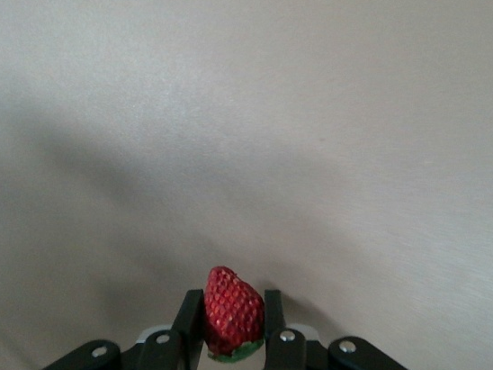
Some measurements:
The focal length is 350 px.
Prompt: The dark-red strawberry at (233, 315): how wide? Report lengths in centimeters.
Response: It measures about 2.4 cm.

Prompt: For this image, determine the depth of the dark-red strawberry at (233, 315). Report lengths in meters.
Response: Depth: 0.135 m.

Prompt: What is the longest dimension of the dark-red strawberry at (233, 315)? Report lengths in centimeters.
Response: Looks like 3.7 cm.

